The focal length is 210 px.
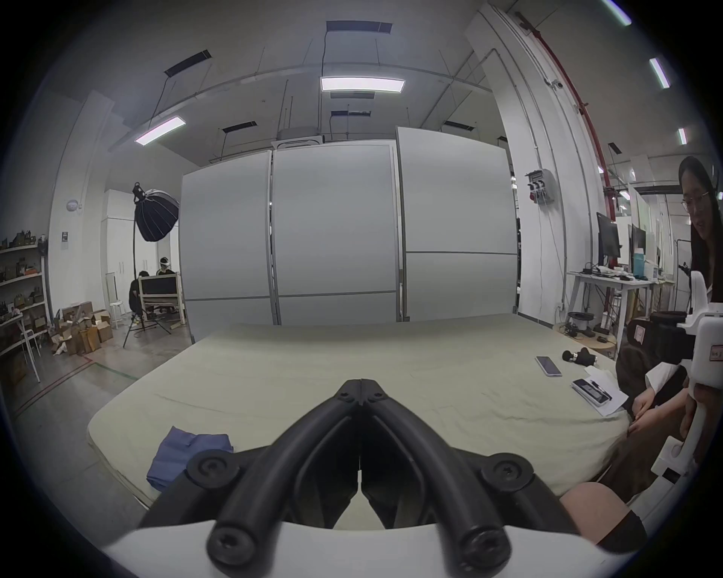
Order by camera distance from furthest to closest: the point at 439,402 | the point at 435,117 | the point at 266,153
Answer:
the point at 435,117
the point at 266,153
the point at 439,402

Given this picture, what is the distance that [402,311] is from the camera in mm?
1715

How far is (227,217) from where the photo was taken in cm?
149.4

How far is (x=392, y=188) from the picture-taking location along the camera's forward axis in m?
1.565

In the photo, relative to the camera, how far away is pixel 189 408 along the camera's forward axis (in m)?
0.441

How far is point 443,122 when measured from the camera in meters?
4.786

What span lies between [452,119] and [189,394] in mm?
8583

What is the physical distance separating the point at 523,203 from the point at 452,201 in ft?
4.781

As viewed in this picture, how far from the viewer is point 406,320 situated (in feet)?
5.605

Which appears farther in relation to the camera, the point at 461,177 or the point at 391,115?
the point at 391,115

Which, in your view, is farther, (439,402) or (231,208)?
(231,208)

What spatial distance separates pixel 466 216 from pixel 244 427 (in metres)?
1.966

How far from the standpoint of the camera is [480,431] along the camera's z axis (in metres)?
0.401

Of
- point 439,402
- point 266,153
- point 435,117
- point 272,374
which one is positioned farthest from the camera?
point 435,117

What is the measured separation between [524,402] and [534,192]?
247.4 centimetres

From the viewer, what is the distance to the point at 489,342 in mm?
878

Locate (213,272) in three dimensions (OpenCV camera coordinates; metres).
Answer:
(-1.270, -0.150, 1.553)

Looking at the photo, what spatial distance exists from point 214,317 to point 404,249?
5.688ft

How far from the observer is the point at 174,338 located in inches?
81.50

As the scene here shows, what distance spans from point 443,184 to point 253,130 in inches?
281.19

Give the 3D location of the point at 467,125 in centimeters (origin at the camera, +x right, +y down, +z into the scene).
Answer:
(372.6, -581.8, 549.7)

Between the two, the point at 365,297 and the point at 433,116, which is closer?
the point at 365,297

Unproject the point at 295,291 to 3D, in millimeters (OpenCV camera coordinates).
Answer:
(-524, 11, 1631)
